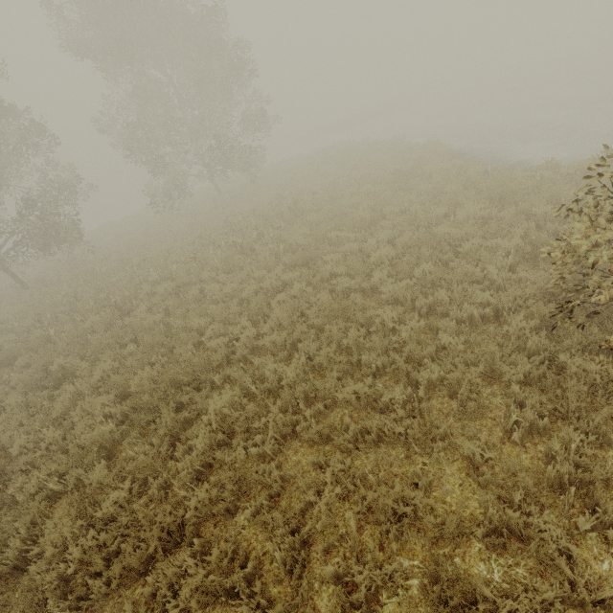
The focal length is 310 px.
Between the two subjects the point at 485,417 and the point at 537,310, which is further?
the point at 537,310

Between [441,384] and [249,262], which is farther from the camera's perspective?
[249,262]

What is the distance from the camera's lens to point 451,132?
21.0 m

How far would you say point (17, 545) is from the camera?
4.52 metres

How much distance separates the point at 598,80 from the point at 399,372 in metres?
29.4

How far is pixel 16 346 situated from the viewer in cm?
1170

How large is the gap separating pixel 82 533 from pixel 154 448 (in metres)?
1.30

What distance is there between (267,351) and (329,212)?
7.21 meters

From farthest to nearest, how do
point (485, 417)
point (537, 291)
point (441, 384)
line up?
point (537, 291) → point (441, 384) → point (485, 417)

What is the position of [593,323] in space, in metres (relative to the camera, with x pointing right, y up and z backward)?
(4.45, -0.26, -4.76)

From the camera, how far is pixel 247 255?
12484 millimetres

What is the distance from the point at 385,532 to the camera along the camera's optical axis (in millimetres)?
3395

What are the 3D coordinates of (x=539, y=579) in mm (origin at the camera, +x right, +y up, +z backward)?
(2165, -2539, -2846)

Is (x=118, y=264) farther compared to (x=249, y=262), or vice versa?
(x=118, y=264)

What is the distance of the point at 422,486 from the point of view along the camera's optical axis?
3666mm

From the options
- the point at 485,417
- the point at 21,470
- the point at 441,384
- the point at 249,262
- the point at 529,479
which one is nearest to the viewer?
the point at 529,479

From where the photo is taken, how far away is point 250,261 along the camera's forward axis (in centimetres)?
1091

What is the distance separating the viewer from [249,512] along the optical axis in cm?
398

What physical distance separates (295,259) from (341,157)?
16050 millimetres

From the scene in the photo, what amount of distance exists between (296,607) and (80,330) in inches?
420

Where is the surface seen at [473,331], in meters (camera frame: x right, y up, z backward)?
(3.03, -0.46, -5.56)

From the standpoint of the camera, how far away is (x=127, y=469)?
16.6 feet
